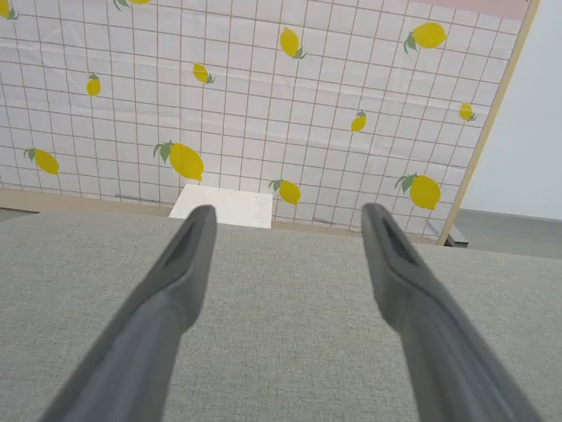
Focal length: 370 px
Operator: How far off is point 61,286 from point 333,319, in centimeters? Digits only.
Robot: 22.0
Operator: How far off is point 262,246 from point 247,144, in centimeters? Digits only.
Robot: 50.6
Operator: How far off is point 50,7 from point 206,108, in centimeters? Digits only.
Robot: 36.0
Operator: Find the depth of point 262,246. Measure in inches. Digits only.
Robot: 14.9
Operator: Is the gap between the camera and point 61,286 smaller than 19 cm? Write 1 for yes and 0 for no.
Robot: 0
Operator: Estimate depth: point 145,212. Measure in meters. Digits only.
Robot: 0.942
